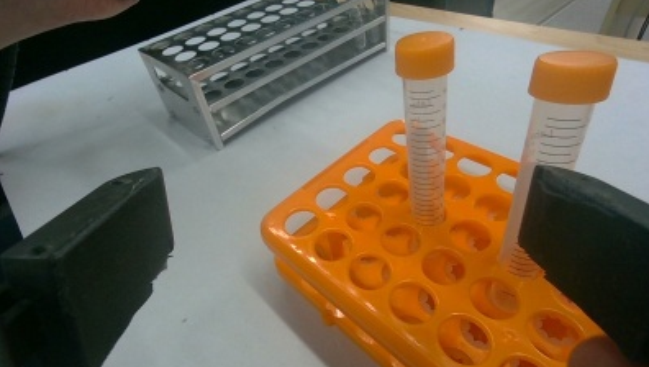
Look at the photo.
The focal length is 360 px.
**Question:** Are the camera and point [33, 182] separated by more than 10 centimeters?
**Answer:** Yes

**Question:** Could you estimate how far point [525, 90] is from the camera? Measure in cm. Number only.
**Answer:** 33.1

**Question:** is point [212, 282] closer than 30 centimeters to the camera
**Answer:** Yes

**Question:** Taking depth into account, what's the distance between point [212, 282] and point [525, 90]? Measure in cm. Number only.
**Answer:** 31.5

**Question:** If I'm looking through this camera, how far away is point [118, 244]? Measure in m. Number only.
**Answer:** 0.067

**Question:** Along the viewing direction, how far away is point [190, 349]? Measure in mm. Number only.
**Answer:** 189

